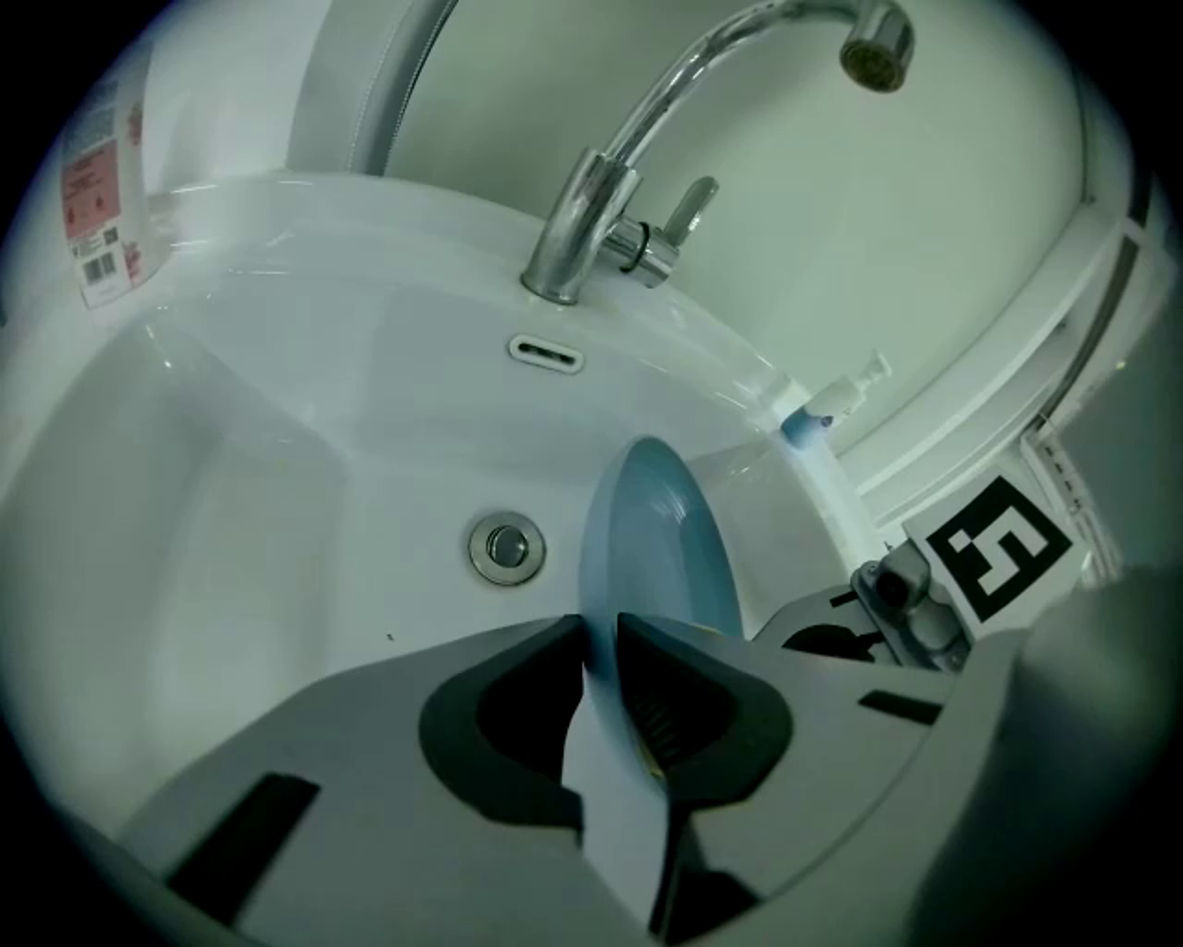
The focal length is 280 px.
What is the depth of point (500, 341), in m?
0.171
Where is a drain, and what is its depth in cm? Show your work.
Position in the image: (507, 550)
Edges: (490, 517), (523, 581)
Size in the image = sqrt((523 - 490)^2 + (581 - 517)^2) = 72 px
Real size ≈ 5.9 cm
Distance = focal length * real size / size in the image = 280 * 5.9 / 72 = 22.9 cm
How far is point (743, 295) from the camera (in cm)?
40.1
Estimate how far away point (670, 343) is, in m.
0.264
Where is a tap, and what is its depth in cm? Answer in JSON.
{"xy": [588, 224], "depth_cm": 15.0}
